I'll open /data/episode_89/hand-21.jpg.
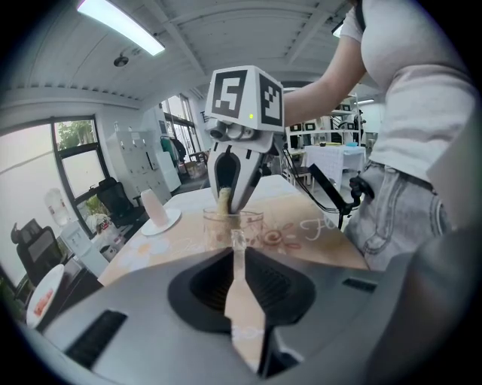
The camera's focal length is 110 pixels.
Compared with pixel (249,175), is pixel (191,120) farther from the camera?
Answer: yes
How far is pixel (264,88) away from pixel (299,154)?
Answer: 2.469 meters
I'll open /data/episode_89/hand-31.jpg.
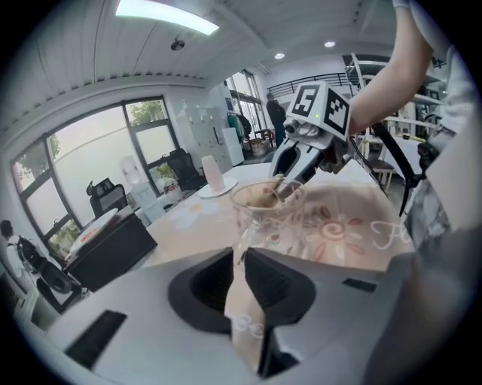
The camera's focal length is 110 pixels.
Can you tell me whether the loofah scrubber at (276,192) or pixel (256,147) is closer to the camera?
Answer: the loofah scrubber at (276,192)
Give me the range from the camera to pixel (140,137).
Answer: 1.694 meters
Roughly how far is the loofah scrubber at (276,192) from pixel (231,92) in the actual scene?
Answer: 4.558 meters
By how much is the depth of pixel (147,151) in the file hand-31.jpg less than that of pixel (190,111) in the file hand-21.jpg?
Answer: 2.378 meters
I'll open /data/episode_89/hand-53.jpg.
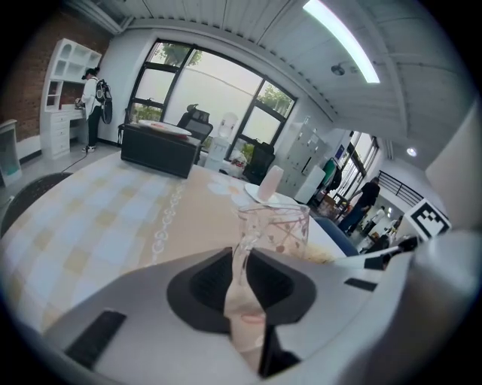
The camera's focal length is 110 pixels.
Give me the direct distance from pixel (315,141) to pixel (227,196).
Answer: 2.606 meters
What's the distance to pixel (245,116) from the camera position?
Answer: 2.172 meters
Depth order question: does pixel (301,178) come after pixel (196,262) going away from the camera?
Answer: yes
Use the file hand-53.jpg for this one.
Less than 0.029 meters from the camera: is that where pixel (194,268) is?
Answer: no
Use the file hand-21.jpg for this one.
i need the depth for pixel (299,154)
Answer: 2.122 meters
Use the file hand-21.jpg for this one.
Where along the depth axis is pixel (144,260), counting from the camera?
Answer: 0.204 meters
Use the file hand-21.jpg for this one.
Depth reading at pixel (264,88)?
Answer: 0.088 meters
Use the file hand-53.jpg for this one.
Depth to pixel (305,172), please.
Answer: 2.299 meters
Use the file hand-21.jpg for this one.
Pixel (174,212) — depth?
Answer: 0.390 meters
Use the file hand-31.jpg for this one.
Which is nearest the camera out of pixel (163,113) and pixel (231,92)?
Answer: pixel (163,113)
